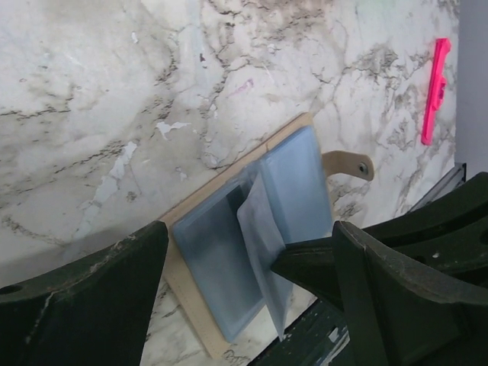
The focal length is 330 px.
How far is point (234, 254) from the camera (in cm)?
20.9
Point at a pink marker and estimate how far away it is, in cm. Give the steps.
Position in the image: (442, 49)
Edges: (428, 145), (444, 38)
Size in pixels = √((444 - 428)² + (145 - 38)²) = 108 px
Real size ≈ 16.2 cm
Distance from the camera = focal length × real size / size in pixels = 330 × 16.2 / 108 = 49.5 cm
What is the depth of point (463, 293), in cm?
6.7
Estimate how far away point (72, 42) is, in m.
0.134
